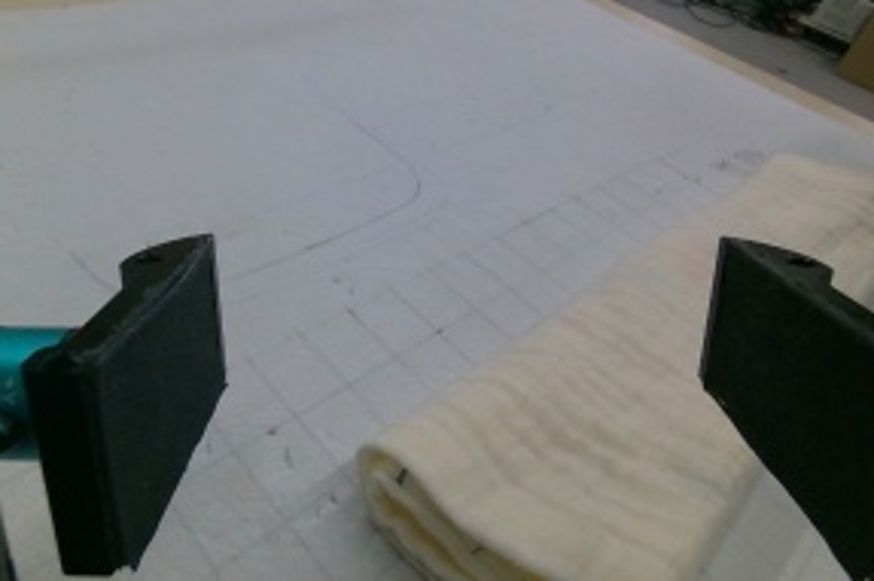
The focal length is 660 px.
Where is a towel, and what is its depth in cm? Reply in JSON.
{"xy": [558, 488], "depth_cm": 16.0}
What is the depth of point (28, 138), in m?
0.26
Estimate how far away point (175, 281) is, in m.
0.09
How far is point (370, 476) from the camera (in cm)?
16.0
